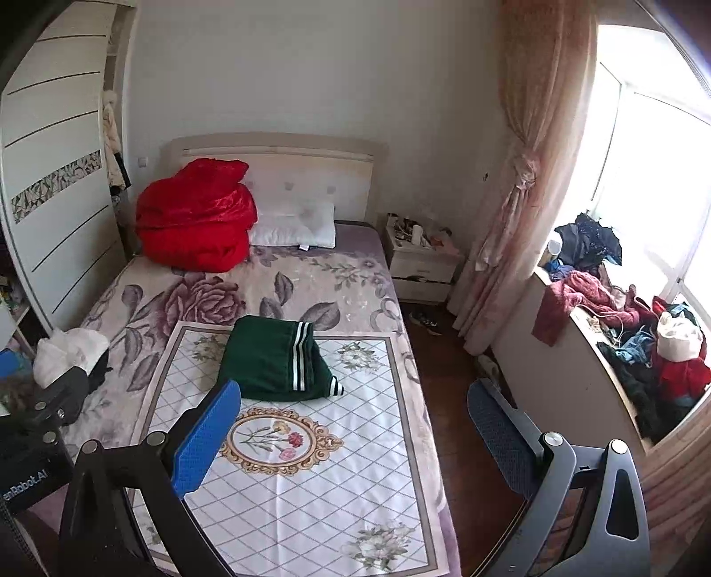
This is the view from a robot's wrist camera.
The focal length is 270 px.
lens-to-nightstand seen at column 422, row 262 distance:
1.80 m
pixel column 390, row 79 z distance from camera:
1.34 m
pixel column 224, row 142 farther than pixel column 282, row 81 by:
0.20 m
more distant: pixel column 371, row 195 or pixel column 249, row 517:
Pixel column 371, row 195
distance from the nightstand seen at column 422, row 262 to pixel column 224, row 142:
1.58 m
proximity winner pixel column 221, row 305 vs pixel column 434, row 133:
Pixel column 221, row 305
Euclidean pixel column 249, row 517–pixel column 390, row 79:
2.23 m
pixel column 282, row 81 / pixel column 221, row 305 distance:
1.41 m
